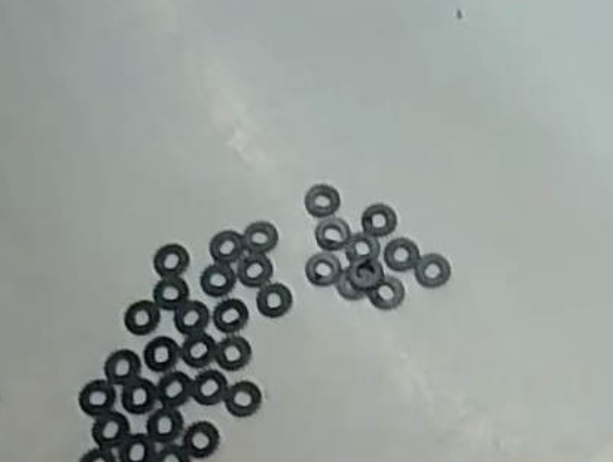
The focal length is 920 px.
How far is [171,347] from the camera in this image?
0.273 meters

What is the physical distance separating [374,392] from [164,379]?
6.1 cm

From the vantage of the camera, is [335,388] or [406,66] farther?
[406,66]

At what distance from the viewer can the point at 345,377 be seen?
264 millimetres

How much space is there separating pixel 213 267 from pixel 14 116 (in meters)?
0.086

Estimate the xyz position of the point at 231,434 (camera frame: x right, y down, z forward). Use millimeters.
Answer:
(-21, 58, 264)

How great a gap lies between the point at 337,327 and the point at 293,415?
29 mm

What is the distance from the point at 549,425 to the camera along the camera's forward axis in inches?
9.93

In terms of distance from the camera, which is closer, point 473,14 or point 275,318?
point 275,318

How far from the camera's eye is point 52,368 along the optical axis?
273 millimetres

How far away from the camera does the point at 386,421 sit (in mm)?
258

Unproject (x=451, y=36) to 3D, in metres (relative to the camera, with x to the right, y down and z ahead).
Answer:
(0.047, -0.063, 0.299)

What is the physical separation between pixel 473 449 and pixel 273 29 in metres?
0.153

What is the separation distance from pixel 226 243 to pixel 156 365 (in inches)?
1.64

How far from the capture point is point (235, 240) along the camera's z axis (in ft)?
0.924

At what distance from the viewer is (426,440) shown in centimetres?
25.4

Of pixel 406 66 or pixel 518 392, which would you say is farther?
pixel 406 66

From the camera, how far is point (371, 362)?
264 millimetres

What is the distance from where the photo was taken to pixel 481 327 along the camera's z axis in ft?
0.871

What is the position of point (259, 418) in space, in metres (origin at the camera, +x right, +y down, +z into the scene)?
(-0.013, 0.054, 0.264)

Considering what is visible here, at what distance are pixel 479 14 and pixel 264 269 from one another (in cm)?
11.0
